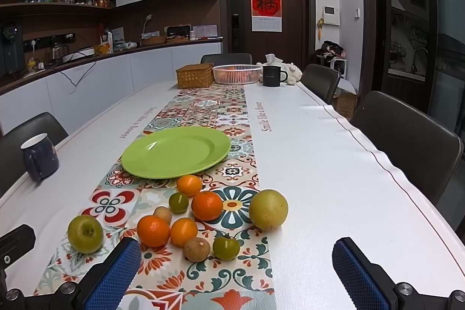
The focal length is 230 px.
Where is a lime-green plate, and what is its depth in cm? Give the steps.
Location: (171, 152)
Opposite edges: (121, 160), (230, 143)
Span in the image = sqrt((230 - 121)^2 + (160 - 143)^2) = 110 px
Physical span ≈ 21.8 cm
Distance = focal length * physical span / span in the image = 230 * 21.8 / 110 = 45.6 cm
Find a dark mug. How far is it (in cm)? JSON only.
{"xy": [39, 154], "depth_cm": 37.5}
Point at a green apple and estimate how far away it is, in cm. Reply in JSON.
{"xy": [85, 232], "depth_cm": 23.0}
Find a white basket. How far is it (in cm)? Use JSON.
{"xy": [226, 74], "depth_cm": 108.4}
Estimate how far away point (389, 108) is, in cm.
49.0
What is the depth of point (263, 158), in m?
0.443
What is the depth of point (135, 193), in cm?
35.8
